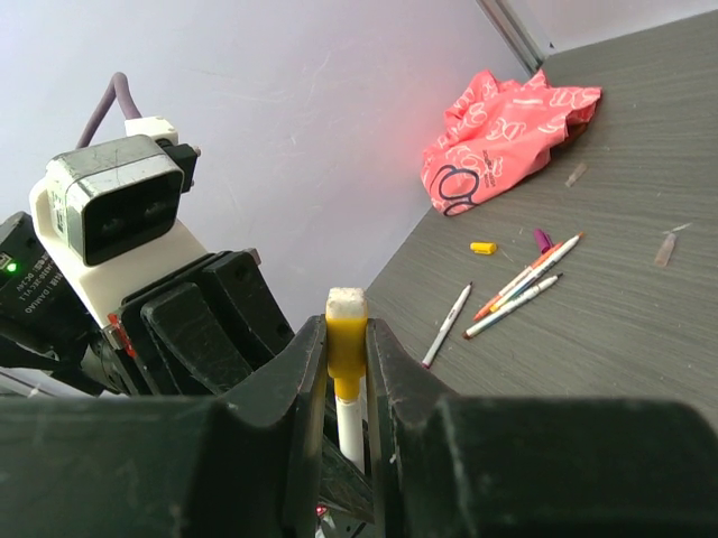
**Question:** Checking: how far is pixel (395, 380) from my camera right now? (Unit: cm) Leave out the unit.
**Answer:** 8.9

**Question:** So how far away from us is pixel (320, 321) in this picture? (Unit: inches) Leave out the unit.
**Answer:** 5.4

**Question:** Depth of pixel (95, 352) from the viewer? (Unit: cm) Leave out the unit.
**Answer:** 24.3

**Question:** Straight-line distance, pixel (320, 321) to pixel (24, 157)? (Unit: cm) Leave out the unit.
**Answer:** 69.3

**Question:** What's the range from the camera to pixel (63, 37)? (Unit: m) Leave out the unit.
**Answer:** 0.604

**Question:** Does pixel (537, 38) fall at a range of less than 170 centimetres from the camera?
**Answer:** Yes.

